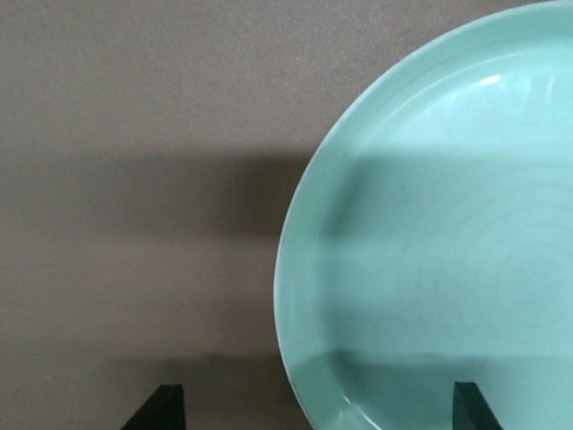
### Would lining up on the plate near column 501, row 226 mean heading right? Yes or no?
yes

